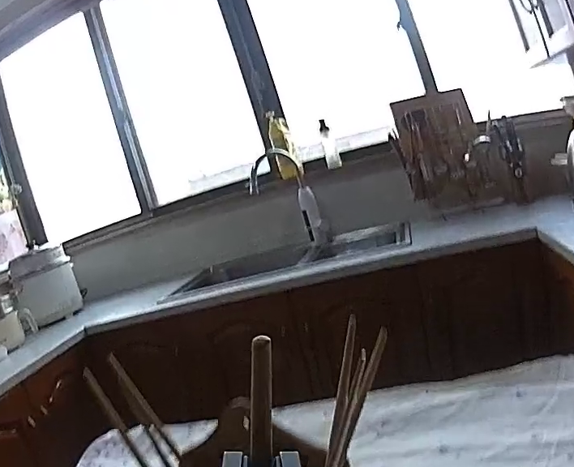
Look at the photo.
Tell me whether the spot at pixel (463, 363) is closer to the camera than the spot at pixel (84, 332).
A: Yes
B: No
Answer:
A
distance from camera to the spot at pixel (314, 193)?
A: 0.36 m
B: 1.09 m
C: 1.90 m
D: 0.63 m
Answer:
C
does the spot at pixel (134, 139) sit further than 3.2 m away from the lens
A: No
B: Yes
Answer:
A
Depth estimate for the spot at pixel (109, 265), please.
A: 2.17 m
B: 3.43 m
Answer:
A
